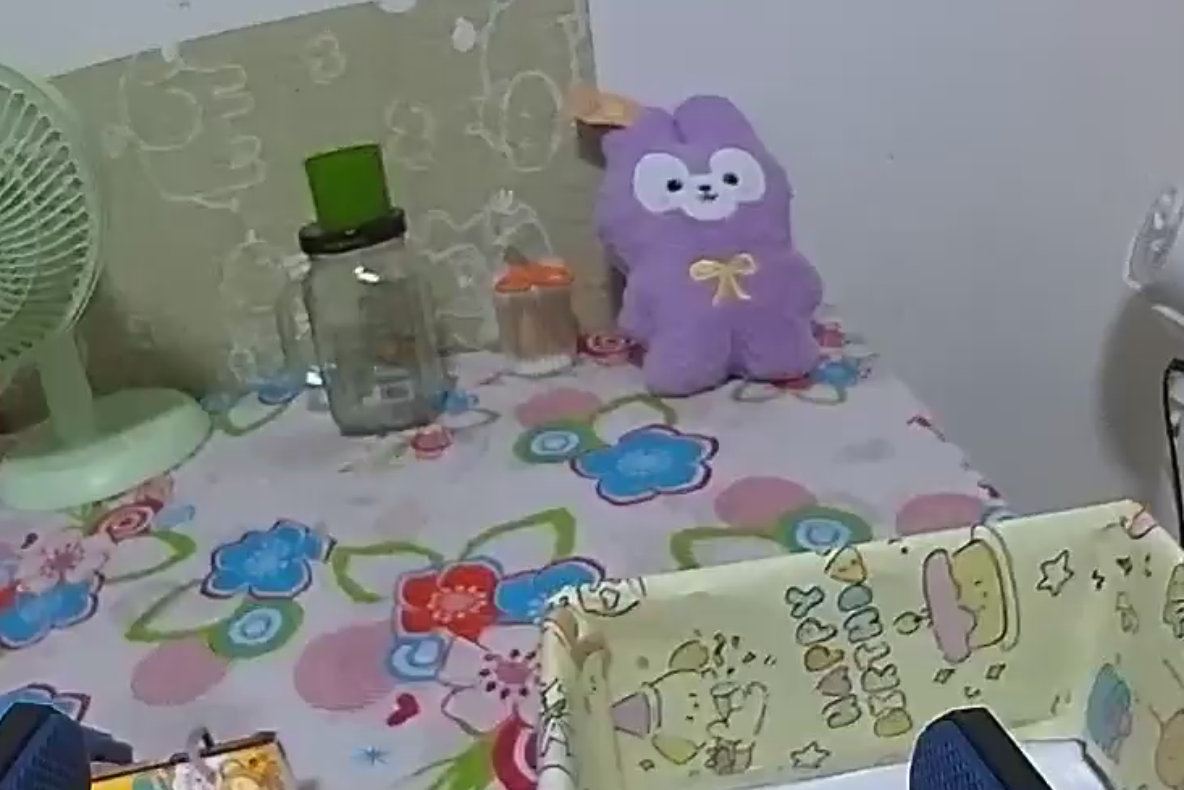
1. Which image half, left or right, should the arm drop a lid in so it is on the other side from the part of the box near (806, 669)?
left
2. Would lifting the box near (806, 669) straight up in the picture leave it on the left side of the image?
no
